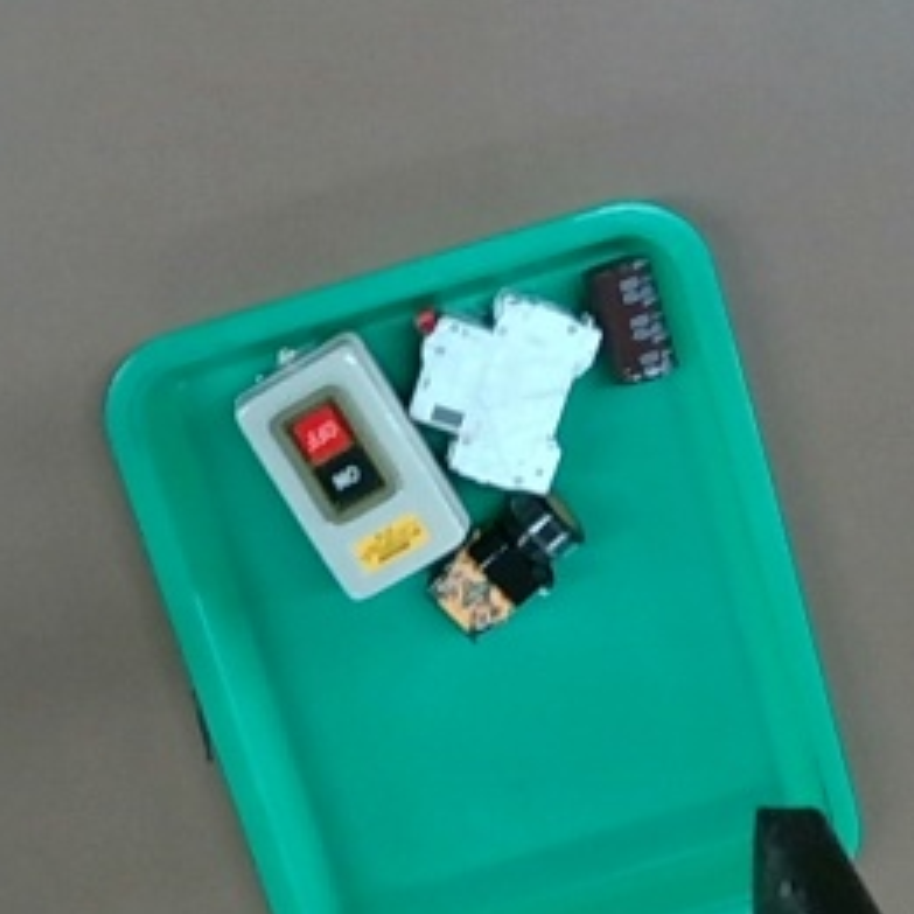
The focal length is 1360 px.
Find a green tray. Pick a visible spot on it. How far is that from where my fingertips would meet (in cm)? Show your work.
Where the fingertips would meet: pixel (360, 839), depth ~ 16.4 cm
Green tray: pixel (516, 810), depth ~ 62.9 cm
Ahead = object depth - fingertip depth = 62.9 - 16.4 = 46.5 cm
Right of the fingertips ~ 4.3 cm
Down from the fingertips ~ 16.2 cm
Total distance = sqrt(ahead**2 + right**2 + down**2) = sqrt(46.5**2 + 4.3**2 + 16.2**2) = 49.4 cm
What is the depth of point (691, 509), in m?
0.608
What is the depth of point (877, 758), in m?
0.634
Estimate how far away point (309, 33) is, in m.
0.574
